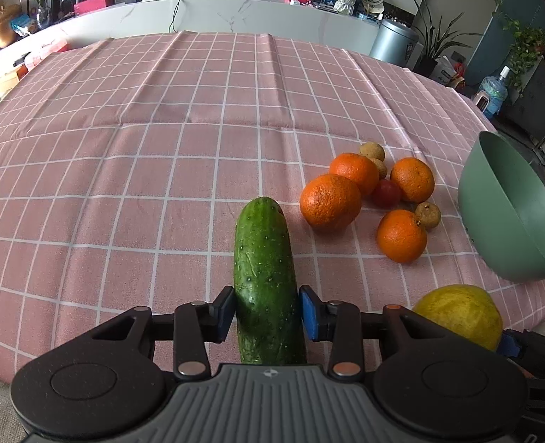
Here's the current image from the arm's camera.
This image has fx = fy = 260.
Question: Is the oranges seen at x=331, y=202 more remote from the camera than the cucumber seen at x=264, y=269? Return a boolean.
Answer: true

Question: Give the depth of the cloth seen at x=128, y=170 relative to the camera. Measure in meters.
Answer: roughly 0.210 m

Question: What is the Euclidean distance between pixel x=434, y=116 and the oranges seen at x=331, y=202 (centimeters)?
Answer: roughly 37.7 cm

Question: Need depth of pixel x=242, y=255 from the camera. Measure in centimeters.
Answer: roughly 14.9 cm

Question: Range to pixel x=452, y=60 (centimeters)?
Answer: roughly 162.4 cm

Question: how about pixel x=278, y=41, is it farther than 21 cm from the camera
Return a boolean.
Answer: true

